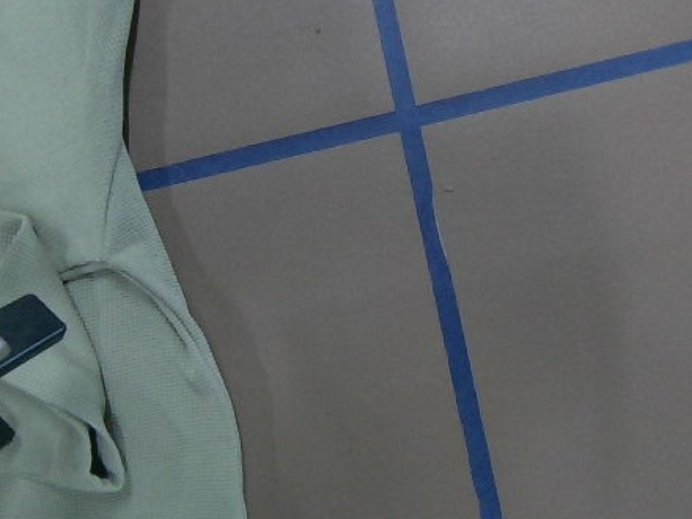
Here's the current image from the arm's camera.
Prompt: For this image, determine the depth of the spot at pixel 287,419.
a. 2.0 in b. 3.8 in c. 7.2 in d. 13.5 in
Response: d

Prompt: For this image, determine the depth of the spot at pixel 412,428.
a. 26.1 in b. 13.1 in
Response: b

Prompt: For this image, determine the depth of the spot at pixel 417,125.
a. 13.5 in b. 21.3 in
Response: a

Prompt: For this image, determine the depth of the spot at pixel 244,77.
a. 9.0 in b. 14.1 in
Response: b

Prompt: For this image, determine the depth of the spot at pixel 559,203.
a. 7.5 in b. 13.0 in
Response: b

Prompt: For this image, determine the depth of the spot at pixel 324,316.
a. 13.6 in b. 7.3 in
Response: a

